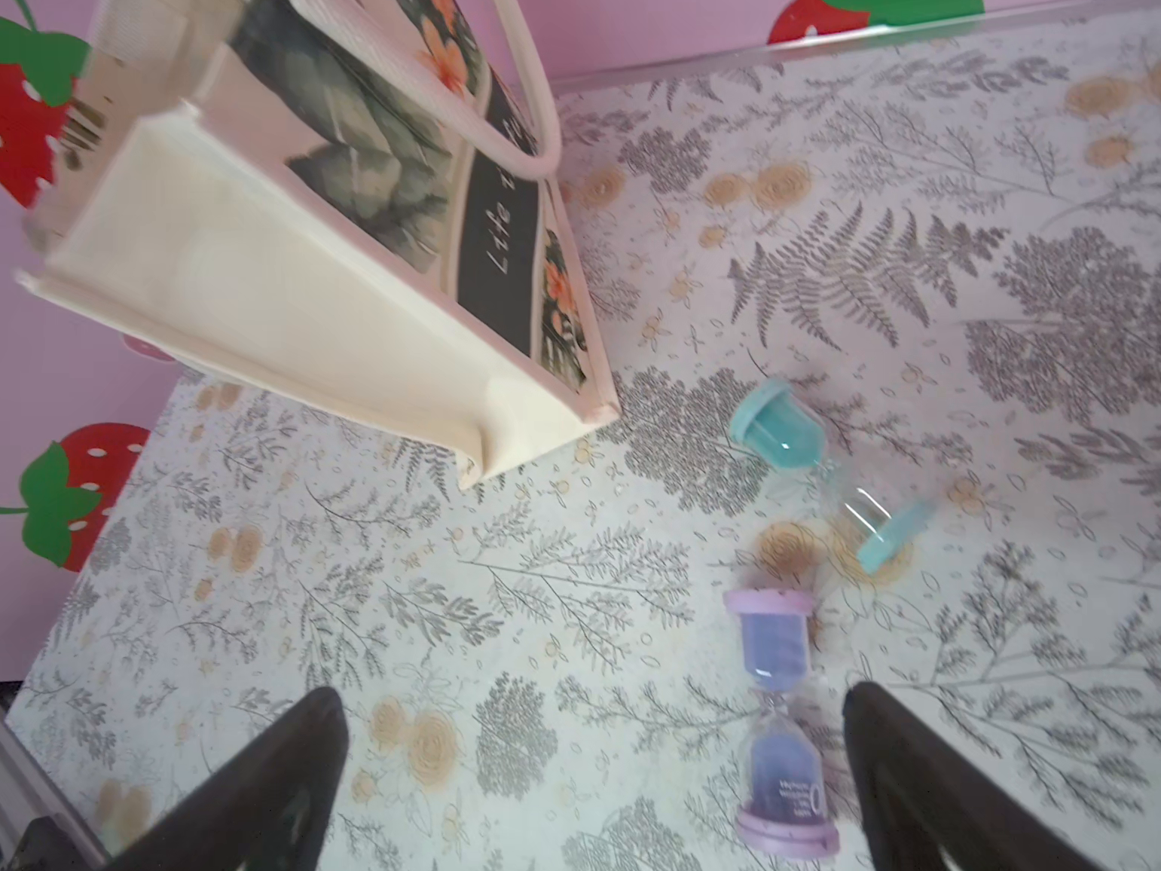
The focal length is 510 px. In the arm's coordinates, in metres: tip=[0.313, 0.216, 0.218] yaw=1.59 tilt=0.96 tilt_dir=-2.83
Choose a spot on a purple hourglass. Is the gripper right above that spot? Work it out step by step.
Purple hourglass: pixel (781, 722)
Going straight down, the gripper lands at: (739, 698)
Gap right in the picture ~ 0.022 m
Gap up in the picture ~ -0.008 m
Picture right, in the arm's axes = (cos(yaw), sin(yaw)) = (cos(1.59), sin(1.59)) = (-0.019, 1.000)
Picture up, in the arm's axes = (-sin(yaw), cos(yaw)) = (-1.000, -0.019)
Move = gap right * picture right + gap up * picture up = 0.022 * (-0.019, 1.000) + (-0.008) * (-1.000, -0.019) = (0.008, 0.022) m
Goal = tip + move = (0.313, 0.216) + (0.008, 0.022) = (0.321, 0.238) m
Distance to move = sqrt(0.008**2 + 0.022**2) = 0.023 m
Lined up (within 0.02 m)? 0.023 >= 0.02, so no
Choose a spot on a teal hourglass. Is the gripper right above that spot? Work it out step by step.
Teal hourglass: pixel (784, 429)
Going straight down, the gripper lands at: (739, 698)
Gap right in the picture ~ 0.042 m
Gap up in the picture ~ 0.123 m
Picture right, in the arm's axes = (cos(yaw), sin(yaw)) = (cos(1.59), sin(1.59)) = (-0.019, 1.000)
Picture up, in the arm's axes = (-sin(yaw), cos(yaw)) = (-1.000, -0.019)
Move = gap right * picture right + gap up * picture up = 0.042 * (-0.019, 1.000) + 0.123 * (-1.000, -0.019) = (-0.124, 0.040) m
Goal = tip + move = (0.313, 0.216) + (-0.124, 0.040) = (0.189, 0.256) m
Distance to move = sqrt((-0.124)**2 + 0.040**2) = 0.130 m
Lined up (within 0.02 m)? 0.130 >= 0.02, so no
